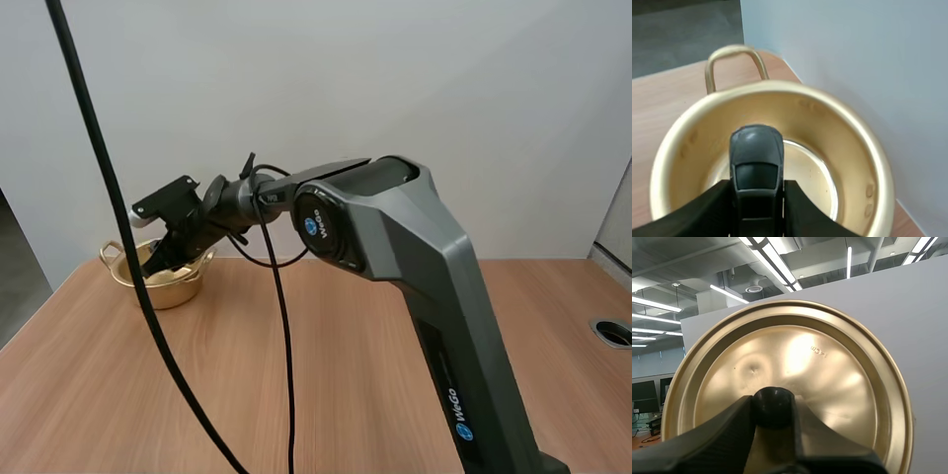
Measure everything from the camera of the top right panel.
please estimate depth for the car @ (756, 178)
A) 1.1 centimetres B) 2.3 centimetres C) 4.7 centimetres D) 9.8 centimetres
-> D
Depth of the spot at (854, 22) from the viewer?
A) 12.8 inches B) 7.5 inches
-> B
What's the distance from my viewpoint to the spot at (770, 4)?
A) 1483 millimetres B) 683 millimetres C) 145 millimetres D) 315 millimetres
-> D
